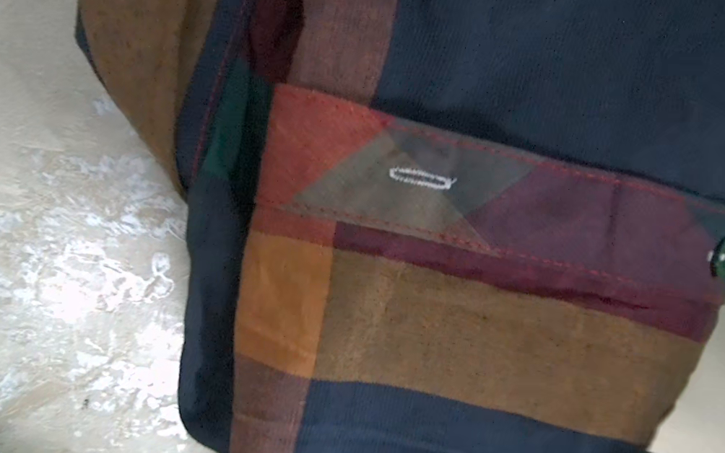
Where along the depth axis is the sleeve cuff at pixel (504,198), counting from the camera?
Answer:
Approx. 142 mm
Distance from the sleeve cuff at pixel (504,198) to the white-stitched buttonhole at pixel (421,177)?
Answer:
Approx. 26 mm
how far away is the surface at (493,405) from the surface at (643,141)
Answer:
Approx. 86 mm
Looking at this photo, what's the depth of the surface at (484,411)?
Answer:
Approx. 146 mm
What depth does the camera see the white-stitched buttonhole at pixel (421,177) at?
Answer:
Approx. 136 mm
Length of the straight line joining the surface at (331,442) and the surface at (336,213)?
Answer:
Approx. 63 mm
Depth to the surface at (246,33), please.
Answer:
Approx. 145 mm
